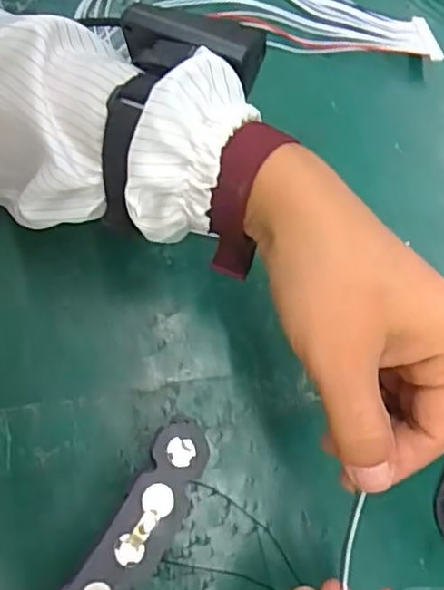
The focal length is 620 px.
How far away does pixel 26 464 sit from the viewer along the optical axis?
0.338 m

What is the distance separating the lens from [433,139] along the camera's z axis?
1.387 ft

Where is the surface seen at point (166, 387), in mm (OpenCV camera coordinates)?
(-32, 52, 356)

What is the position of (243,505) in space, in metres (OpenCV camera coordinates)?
(0.011, 0.113, 0.349)

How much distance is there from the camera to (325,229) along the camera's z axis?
0.251 metres

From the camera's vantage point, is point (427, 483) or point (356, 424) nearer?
point (356, 424)

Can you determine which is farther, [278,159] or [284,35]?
[284,35]

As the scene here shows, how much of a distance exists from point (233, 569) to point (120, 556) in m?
0.095

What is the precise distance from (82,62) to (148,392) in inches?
7.14

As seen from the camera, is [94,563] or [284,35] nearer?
[94,563]

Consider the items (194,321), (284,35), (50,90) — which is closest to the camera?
(50,90)

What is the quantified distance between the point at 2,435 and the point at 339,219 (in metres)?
0.214

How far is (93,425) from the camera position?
346mm

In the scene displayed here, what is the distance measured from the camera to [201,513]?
1.129 ft

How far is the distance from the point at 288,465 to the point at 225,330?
0.082 meters

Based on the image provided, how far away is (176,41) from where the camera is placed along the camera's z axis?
11.43 inches

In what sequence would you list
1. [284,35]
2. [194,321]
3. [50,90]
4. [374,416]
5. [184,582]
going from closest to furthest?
[374,416] → [50,90] → [184,582] → [194,321] → [284,35]

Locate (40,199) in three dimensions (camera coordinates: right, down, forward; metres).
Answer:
(-0.090, -0.047, 0.300)

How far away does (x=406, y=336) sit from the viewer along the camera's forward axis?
0.247 metres

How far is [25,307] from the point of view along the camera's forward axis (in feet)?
1.177

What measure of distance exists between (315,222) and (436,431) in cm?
9.5

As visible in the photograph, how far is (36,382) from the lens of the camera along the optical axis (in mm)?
348

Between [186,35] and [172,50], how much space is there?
10mm
